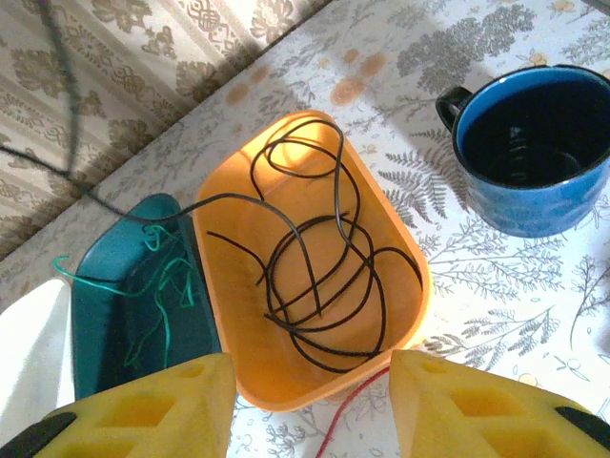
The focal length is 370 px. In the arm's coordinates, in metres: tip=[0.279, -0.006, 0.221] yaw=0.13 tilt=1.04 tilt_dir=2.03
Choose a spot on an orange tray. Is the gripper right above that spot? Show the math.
Orange tray: at (239, 334)
Going straight down, the gripper lands at: (456, 409)
Gap right in the image ≈ -0.149 m
Gap up in the image ≈ 0.061 m
Image right, in the arm's axes = (cos(yaw), sin(yaw)) = (cos(0.13), sin(0.13)) = (0.992, 0.130)
Image up, in the arm's axes = (-sin(yaw), cos(yaw)) = (-0.130, 0.992)
Move = gap right × image right + gap up × image up = -0.149 × (0.992, 0.130) + 0.061 × (-0.130, 0.992) = (-0.156, 0.041) m
New position = tip + move = (0.279, -0.006) + (-0.156, 0.041) = (0.123, 0.035) m
Distance to move = √((-0.156)² + 0.041²) = 0.161 m
Lined up (within 0.02 m)? 0.161 ≥ 0.02, so no
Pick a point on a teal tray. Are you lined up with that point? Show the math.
Teal tray: at (106, 325)
Going straight down, the gripper lands at: (456, 409)
Gap right in the image ≈ -0.347 m
Gap up in the image ≈ 0.098 m
Image right, in the arm's axes = (cos(yaw), sin(yaw)) = (cos(0.13), sin(0.13)) = (0.992, 0.130)
Image up, in the arm's axes = (-sin(yaw), cos(yaw)) = (-0.130, 0.992)
Move = gap right × image right + gap up × image up = -0.347 × (0.992, 0.130) + 0.098 × (-0.130, 0.992) = (-0.357, 0.052) m
New position = tip + move = (0.279, -0.006) + (-0.357, 0.052) = (-0.078, 0.046) m
Distance to move = √((-0.357)² + 0.052²) = 0.361 m
Lined up (within 0.02 m)? 0.361 ≥ 0.02, so no
